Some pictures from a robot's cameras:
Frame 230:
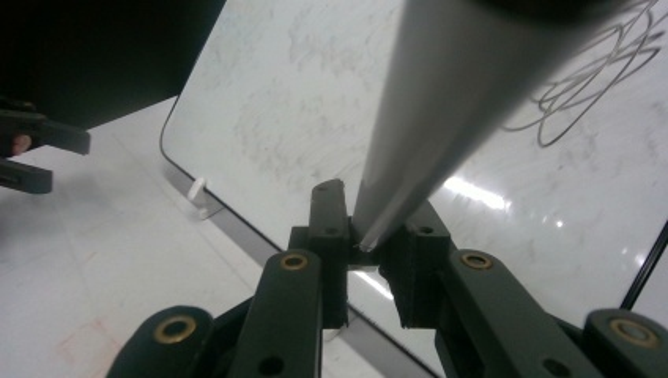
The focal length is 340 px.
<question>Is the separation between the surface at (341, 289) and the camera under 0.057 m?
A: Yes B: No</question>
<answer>B</answer>
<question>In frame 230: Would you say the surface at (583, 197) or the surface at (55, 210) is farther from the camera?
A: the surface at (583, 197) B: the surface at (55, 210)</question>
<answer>B</answer>
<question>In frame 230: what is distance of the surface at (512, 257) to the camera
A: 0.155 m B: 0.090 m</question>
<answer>A</answer>
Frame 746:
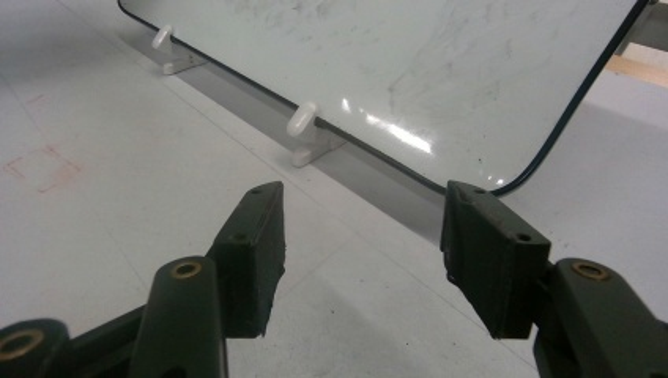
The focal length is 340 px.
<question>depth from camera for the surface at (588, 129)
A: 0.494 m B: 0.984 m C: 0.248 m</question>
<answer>C</answer>
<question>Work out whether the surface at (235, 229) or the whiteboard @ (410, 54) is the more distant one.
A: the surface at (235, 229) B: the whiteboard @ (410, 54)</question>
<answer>B</answer>
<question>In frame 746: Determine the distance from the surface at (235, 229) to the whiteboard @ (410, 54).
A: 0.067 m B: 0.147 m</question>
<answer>B</answer>
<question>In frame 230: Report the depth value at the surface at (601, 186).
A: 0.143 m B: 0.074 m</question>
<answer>A</answer>
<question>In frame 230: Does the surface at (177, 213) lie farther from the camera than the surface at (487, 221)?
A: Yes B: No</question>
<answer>A</answer>
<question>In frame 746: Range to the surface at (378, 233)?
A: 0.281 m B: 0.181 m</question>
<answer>B</answer>
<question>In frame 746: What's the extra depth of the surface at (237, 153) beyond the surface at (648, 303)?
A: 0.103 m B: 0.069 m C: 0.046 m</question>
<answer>B</answer>
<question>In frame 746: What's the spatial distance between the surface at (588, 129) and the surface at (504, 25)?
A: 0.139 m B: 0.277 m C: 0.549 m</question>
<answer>A</answer>
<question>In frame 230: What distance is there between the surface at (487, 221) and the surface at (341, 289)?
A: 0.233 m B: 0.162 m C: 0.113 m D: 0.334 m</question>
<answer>C</answer>
